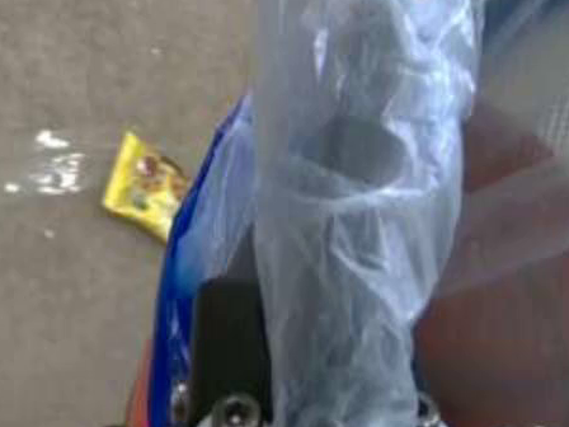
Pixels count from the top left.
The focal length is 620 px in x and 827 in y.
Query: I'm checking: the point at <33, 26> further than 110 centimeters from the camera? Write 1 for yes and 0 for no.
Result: 0
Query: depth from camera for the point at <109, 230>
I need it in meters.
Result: 0.479 meters
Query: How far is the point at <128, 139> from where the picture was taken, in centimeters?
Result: 51.0 centimeters
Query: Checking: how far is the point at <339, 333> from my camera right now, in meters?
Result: 0.097 meters
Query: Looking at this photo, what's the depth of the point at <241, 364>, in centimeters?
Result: 10.5 centimeters
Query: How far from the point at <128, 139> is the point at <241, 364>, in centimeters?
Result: 42.8 centimeters
